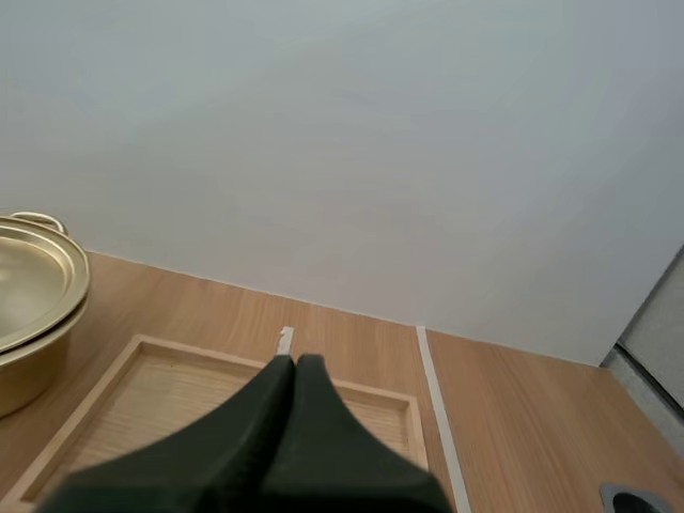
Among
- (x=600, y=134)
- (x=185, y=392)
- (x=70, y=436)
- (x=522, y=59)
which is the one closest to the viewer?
(x=70, y=436)

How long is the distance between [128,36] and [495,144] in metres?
0.375

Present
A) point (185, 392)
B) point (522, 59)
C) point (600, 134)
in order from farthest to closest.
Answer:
point (600, 134) → point (522, 59) → point (185, 392)

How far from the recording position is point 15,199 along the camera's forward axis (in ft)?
1.537

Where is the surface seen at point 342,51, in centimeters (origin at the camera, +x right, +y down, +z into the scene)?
(-0.2, -19.9, 39.2)

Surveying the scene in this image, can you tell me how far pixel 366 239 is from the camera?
48.1 cm

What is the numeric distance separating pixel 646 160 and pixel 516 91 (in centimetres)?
16.3

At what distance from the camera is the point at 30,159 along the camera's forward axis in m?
0.447

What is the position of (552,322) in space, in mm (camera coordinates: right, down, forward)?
(265, 79, 527)

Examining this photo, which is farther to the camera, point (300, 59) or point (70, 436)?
point (300, 59)

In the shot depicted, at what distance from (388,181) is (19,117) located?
1.281 ft

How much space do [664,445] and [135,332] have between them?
1.876 feet

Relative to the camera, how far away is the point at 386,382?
0.428m

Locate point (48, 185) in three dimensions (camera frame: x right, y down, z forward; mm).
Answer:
(-332, -85, 460)

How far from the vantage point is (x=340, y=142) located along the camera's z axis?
43.1 cm

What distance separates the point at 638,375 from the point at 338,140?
467 mm

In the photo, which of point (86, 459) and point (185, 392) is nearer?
point (86, 459)

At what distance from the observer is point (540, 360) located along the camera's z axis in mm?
534

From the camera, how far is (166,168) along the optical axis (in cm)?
44.8

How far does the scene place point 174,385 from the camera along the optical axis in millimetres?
345

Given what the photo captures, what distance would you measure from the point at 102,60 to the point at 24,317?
262 mm

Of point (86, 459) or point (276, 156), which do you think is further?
point (276, 156)

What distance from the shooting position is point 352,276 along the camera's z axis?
19.81 inches
